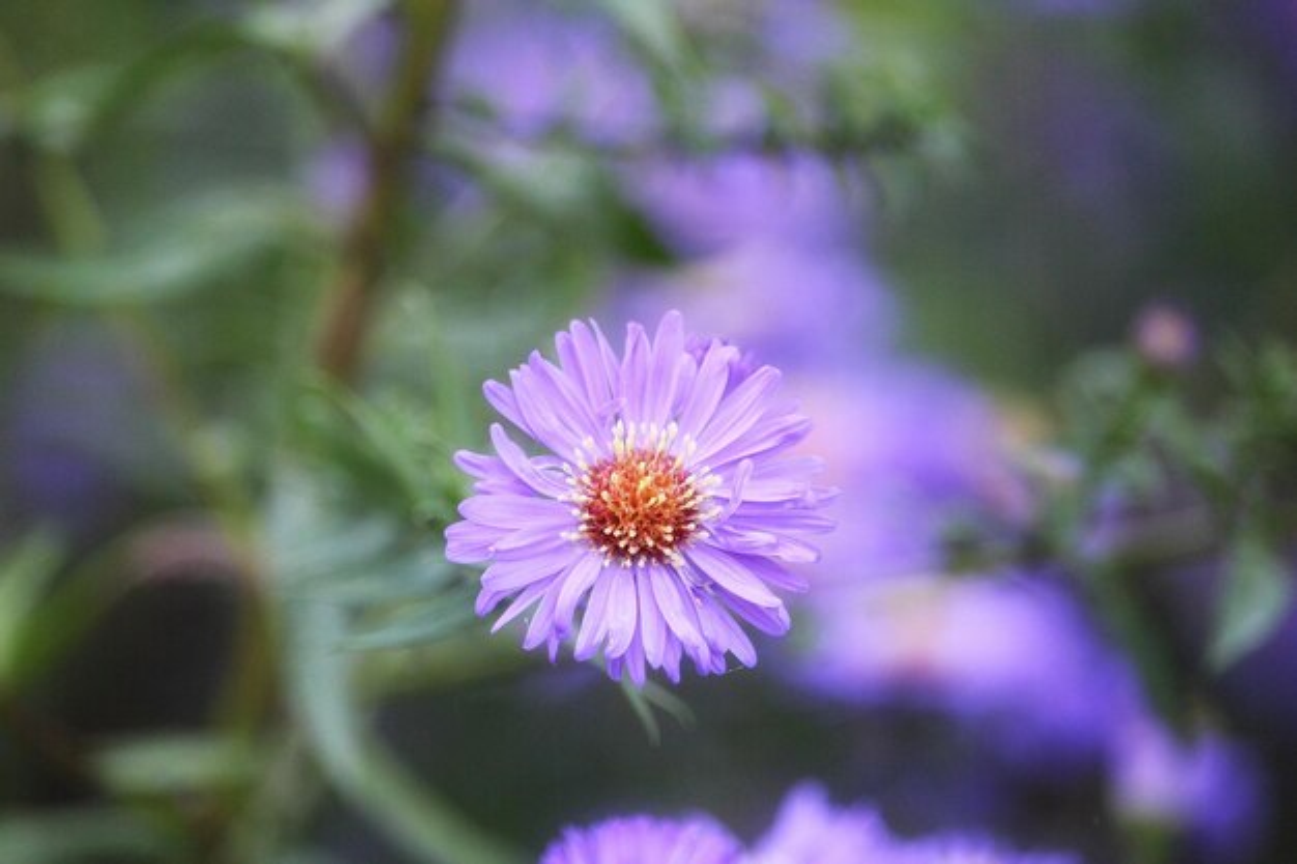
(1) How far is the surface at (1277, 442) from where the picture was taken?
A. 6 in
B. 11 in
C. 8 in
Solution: B.
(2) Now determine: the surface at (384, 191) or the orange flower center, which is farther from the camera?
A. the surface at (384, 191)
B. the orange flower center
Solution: A.
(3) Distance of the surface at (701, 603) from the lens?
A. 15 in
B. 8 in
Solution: B.
